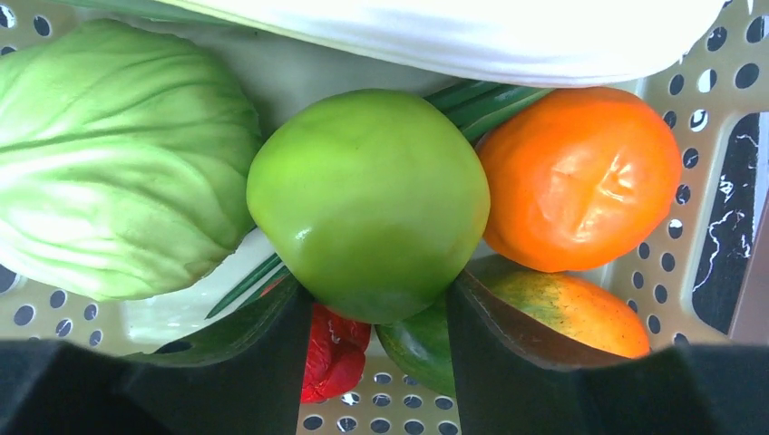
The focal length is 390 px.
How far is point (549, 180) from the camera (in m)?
0.143
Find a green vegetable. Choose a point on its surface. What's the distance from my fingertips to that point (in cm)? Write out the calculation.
Where the fingertips would meet: pixel (380, 272), depth ~ 14.9 cm
Green vegetable: pixel (131, 138), depth ~ 11.8 cm
Forward = object depth - fingertip depth = 11.8 - 14.9 = -3.1 cm
Right of the fingertips ~ -7.5 cm
Down from the fingertips ~ -4.4 cm
Total distance = sqrt(forward**2 + right**2 + down**2) = sqrt((-3.1)**2 + (-7.5)**2 + (-4.4)**2) = 9.2 cm
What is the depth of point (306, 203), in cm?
10.5
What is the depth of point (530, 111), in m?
0.148
